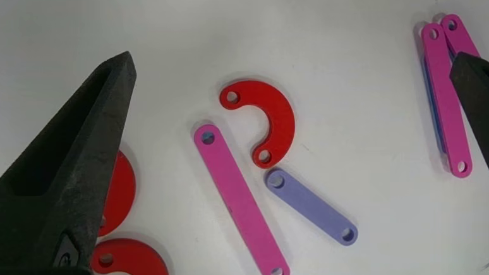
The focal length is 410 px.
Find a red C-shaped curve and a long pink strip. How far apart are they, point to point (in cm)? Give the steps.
Red C-shaped curve: at (250, 91), depth ~ 30.8 cm
Long pink strip: at (435, 45), depth ~ 33.6 cm
Difference in the image plane ~ 15.6 cm
Depth difference = 33.6 - 30.8 = 2.8 cm
Distance = sqrt(difference in the image plane**2 + depth difference**2) = sqrt(15.6**2 + 2.8**2) = 15.8 cm
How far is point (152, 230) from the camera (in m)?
0.291
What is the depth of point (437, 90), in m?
0.334
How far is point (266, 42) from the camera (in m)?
0.316
